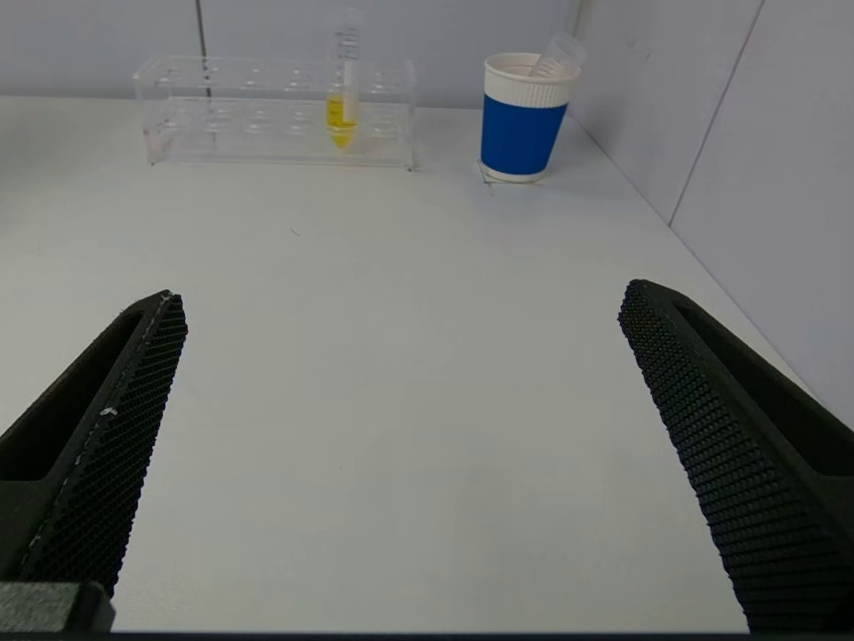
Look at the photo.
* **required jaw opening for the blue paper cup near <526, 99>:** 2.5 inches
